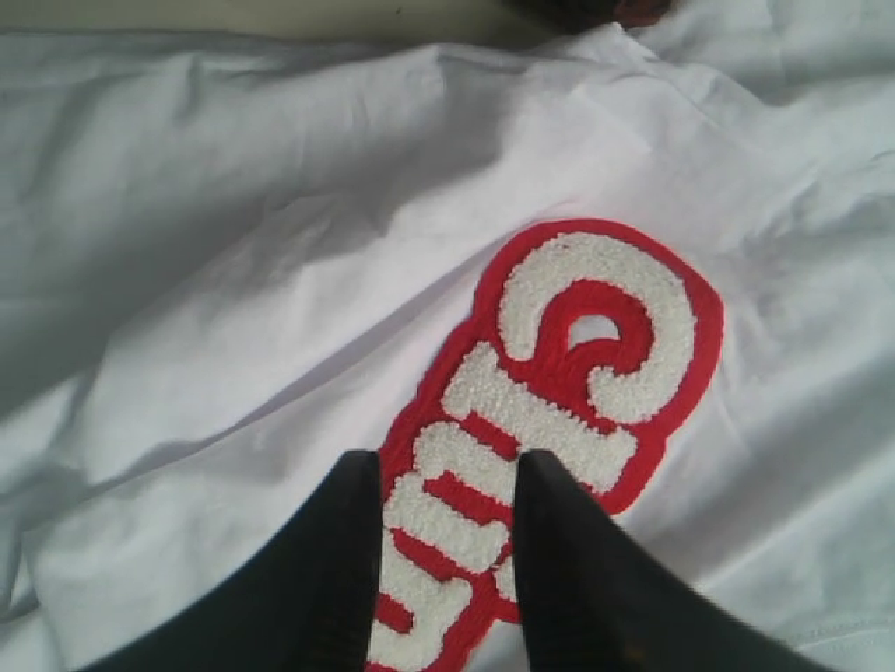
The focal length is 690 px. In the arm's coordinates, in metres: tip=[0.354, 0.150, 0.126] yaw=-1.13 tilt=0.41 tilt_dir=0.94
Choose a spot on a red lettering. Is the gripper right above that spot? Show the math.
Red lettering: pixel (560, 378)
Going straight down, the gripper lands at: (512, 397)
Error right in the picture ≈ 0.018 m
Error up in the picture ≈ 0.007 m
Picture right, in the arm's axes = (cos(yaw), sin(yaw)) = (cos(-1.13), sin(-1.13)) = (0.427, -0.904)
Picture up, in the arm's axes = (-sin(yaw), cos(yaw)) = (0.904, 0.427)
Move = error right × picture right + error up × picture up = 0.018 × (0.427, -0.904) + 0.007 × (0.904, 0.427) = (0.014, -0.013) m
Target = tip + move = (0.354, 0.150) + (0.014, -0.013) = (0.368, 0.137) m
Distance to move = √(0.014² + (-0.013)²) = 0.019 m
Lined up (within 0.02 m)? 0.019 < 0.02, so yes
